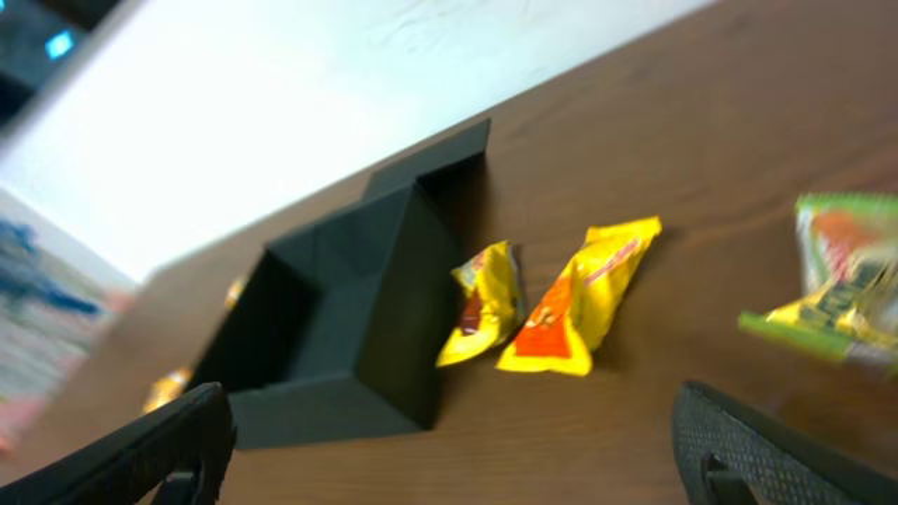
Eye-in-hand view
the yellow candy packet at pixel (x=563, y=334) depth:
25.0 cm
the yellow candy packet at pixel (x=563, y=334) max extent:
11.7 cm
